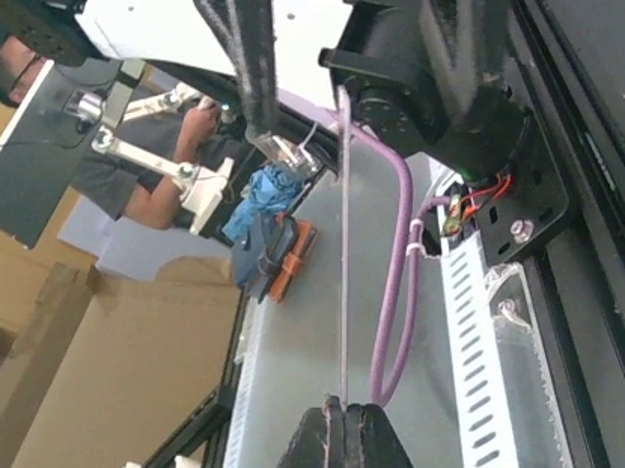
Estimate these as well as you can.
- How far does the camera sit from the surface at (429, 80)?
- The depth is 35.5 centimetres.
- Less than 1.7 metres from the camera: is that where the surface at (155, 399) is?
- no
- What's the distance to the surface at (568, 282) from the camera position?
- The camera is 32.4 centimetres from the surface at (568, 282).
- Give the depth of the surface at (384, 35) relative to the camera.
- 36.0 centimetres from the camera.
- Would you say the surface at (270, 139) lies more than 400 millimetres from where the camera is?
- yes
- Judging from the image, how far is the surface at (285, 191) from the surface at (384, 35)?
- Just about 52.5 centimetres.
